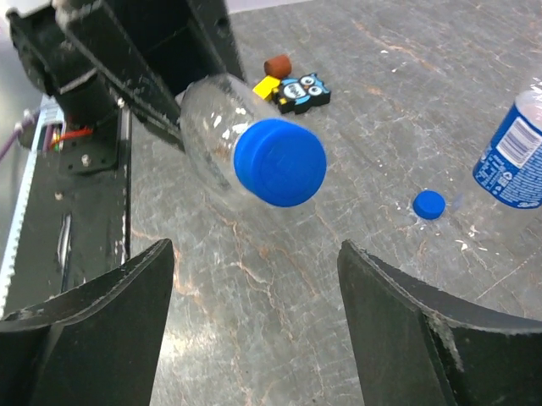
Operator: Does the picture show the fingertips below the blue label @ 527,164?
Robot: yes
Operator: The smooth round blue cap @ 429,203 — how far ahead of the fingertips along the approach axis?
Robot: 15.7 centimetres
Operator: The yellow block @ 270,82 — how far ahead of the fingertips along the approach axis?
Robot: 36.4 centimetres
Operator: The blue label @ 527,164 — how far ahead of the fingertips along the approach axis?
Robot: 11.4 centimetres
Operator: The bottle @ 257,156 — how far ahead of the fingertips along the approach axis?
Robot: 0.8 centimetres
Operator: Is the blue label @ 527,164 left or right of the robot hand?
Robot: right
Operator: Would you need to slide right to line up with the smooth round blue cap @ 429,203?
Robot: yes
